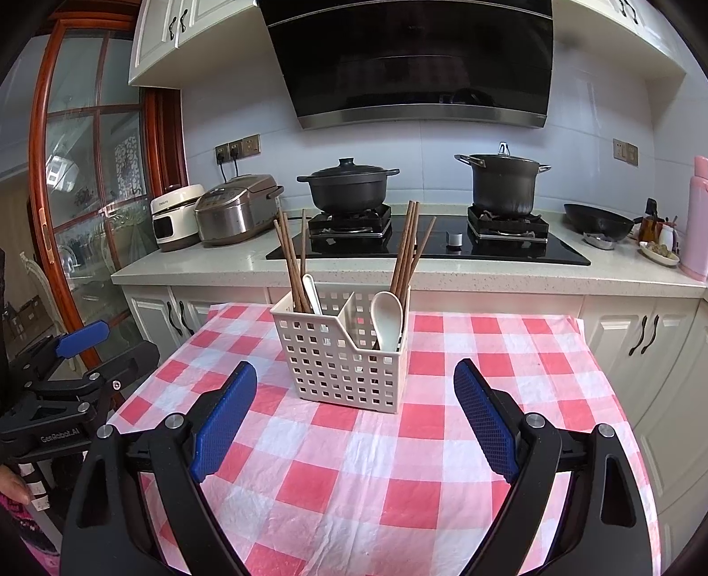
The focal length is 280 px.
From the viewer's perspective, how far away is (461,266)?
50.9cm

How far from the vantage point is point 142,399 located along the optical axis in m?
0.35

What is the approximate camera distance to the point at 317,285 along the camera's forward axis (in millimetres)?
366

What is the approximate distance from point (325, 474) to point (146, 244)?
1.57 metres

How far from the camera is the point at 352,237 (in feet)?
2.43

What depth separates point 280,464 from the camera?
0.877 feet

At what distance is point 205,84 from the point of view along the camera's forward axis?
3.102ft

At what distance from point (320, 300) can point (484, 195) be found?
559mm

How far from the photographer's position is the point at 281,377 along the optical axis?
41.3 centimetres

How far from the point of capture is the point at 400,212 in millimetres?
996

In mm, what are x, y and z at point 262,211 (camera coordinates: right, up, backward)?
(-321, 271, -909)

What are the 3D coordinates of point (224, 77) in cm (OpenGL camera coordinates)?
(-61.6, 100.1, -91.9)

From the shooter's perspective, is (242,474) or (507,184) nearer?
(242,474)

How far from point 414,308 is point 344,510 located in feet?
1.35

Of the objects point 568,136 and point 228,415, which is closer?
point 228,415

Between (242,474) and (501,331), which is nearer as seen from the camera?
(242,474)

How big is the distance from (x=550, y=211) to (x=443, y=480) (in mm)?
1096

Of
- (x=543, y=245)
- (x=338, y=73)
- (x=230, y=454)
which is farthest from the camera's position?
(x=338, y=73)

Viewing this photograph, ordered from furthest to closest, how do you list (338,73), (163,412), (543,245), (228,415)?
1. (338,73)
2. (543,245)
3. (163,412)
4. (228,415)

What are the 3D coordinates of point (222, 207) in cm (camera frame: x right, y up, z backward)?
(-41.9, 25.8, -78.6)

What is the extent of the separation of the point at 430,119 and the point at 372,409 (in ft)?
2.99

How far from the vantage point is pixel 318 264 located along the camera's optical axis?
0.58 metres

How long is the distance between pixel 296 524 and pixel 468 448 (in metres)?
0.21
